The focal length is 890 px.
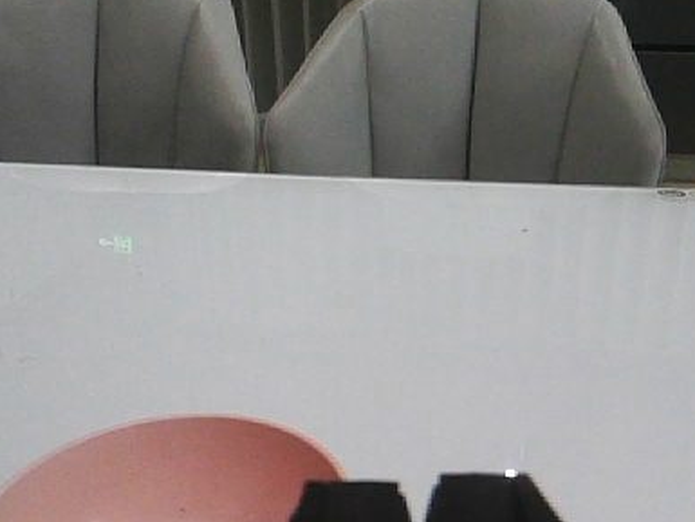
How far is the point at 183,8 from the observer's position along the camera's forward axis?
3.878ft

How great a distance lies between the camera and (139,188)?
0.870 m

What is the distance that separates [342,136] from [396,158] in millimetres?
79

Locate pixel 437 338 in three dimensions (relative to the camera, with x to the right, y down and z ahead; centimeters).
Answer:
(5.8, 5.0, 57.0)

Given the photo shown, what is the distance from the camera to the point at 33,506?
35.1cm

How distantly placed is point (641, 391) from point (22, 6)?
100.3cm

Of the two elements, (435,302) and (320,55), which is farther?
(320,55)

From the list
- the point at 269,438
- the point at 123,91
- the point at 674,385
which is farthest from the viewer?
the point at 123,91

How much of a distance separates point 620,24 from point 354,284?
0.626 meters

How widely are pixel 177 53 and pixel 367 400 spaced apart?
0.787m

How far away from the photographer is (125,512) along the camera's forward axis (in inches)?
14.78

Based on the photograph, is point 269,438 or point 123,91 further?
point 123,91

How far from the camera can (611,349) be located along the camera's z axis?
21.77 inches

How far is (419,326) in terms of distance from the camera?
1.926 ft

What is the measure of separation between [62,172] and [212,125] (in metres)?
0.252

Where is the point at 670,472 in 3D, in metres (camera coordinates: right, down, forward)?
(0.161, 0.105, 0.433)

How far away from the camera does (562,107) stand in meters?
1.091

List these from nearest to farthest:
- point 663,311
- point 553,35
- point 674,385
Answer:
point 674,385, point 663,311, point 553,35

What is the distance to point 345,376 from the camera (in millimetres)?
528

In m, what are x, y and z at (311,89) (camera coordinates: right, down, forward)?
(-0.044, -0.211, 1.112)

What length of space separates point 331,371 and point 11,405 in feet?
0.588

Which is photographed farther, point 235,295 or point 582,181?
point 582,181

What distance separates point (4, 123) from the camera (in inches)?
47.88
